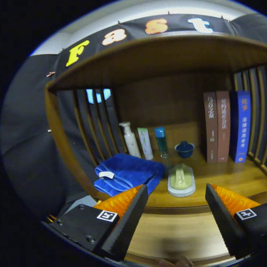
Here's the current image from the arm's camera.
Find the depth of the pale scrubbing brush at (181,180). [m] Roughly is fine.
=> 0.25 m
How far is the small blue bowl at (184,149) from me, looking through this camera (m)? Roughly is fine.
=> 0.40 m
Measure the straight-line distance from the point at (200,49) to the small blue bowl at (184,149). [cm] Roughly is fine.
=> 36 cm
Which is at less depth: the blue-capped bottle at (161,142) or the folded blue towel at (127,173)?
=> The folded blue towel
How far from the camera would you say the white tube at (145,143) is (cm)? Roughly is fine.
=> 47 cm
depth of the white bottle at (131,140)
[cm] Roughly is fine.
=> 48 cm
